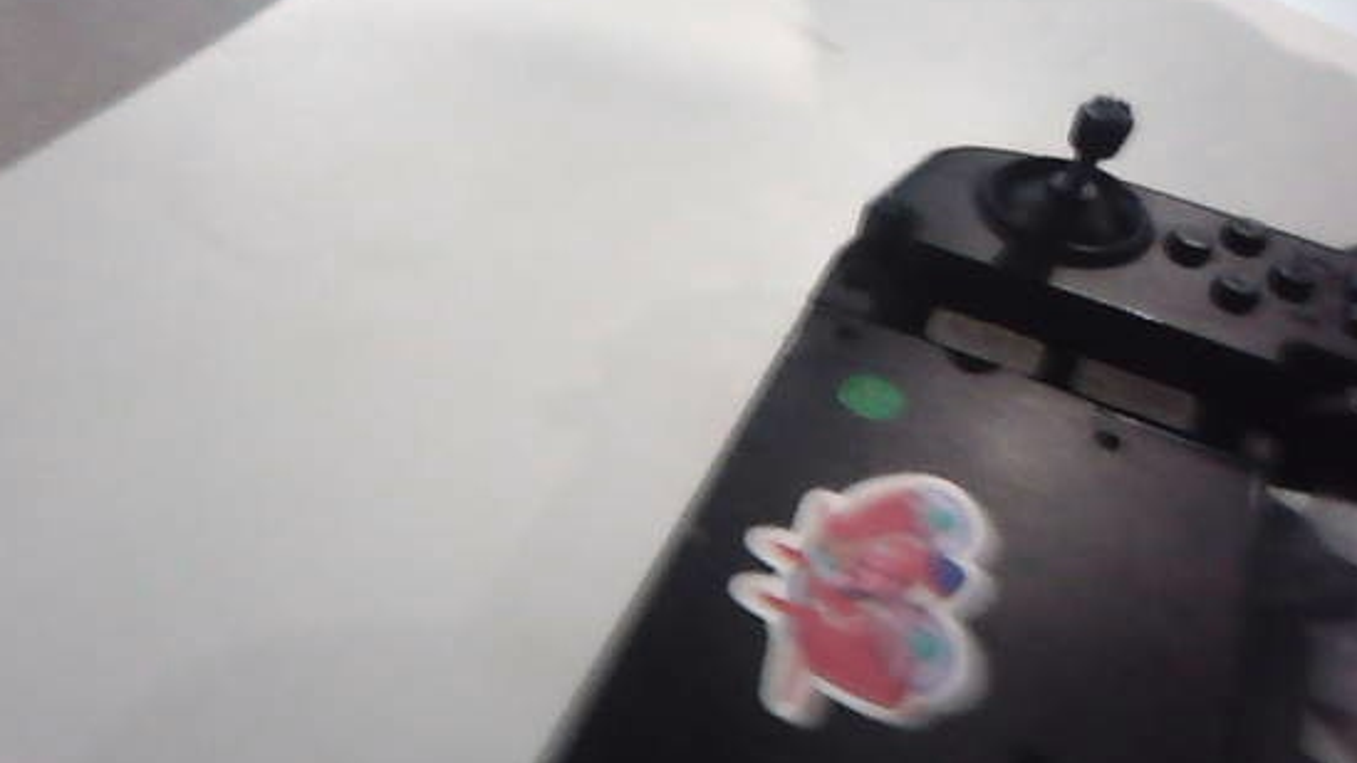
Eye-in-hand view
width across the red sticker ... 38 millimeters
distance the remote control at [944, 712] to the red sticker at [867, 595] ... 19 millimeters
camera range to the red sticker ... 160 millimeters
